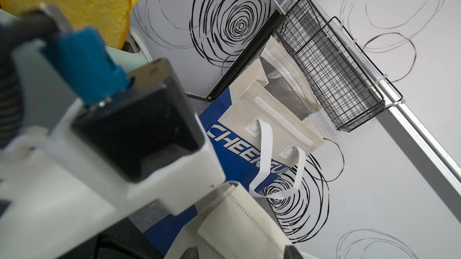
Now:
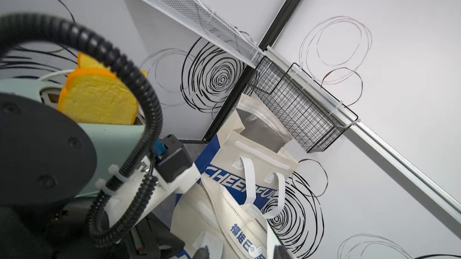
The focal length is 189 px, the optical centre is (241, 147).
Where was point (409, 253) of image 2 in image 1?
[419, 258]
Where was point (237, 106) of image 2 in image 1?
[260, 56]
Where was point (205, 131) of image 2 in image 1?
[211, 88]
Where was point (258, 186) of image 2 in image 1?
[272, 159]
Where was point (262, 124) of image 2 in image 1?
[284, 86]
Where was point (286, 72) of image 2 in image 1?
[323, 26]
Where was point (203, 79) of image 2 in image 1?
[218, 19]
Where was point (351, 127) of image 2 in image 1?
[390, 108]
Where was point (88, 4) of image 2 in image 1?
out of view
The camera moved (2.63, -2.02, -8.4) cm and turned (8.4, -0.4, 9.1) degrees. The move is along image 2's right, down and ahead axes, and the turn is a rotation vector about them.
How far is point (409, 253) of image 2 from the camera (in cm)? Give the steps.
Match in image 1: (419, 258)
Lens distortion: small, but non-square pixels can throw off triangulation
Estimated depth ~ 48.8 cm
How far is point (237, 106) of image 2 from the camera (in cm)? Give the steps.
Match in image 1: (260, 56)
Lens distortion: small, but non-square pixels can throw off triangulation
Estimated depth ~ 43.3 cm
